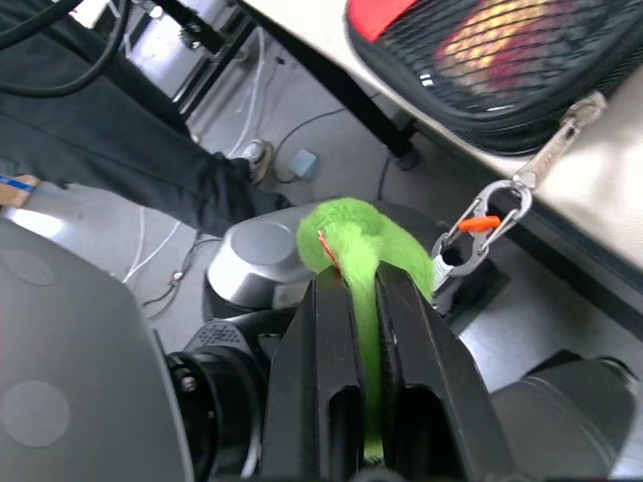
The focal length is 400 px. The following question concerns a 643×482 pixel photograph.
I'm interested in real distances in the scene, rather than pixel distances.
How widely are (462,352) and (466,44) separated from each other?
12.3cm

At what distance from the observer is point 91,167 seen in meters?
0.821

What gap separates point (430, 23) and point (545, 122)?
6.2cm

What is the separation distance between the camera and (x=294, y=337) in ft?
0.231

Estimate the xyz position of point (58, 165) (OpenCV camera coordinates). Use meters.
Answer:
(-0.522, -0.153, 0.797)

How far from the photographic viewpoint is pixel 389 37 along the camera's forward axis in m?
0.169

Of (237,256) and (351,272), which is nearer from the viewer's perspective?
(351,272)

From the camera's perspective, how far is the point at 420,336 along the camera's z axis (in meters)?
0.068

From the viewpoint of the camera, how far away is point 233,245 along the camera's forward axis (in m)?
0.311

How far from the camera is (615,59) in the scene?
4.64 inches

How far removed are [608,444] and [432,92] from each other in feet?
0.845

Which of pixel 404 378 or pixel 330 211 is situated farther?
pixel 330 211

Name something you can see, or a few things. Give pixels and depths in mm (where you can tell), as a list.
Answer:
- mesh [502,45]
- silver carabiner [491,216]
- green fuzzy tuft [352,235]: 95 mm

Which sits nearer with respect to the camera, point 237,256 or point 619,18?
point 619,18

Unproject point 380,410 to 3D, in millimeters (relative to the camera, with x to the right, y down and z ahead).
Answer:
(11, 29, 69)

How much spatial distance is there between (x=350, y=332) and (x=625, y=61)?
124mm

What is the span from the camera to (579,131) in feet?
0.435

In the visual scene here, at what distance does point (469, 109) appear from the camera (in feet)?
0.462
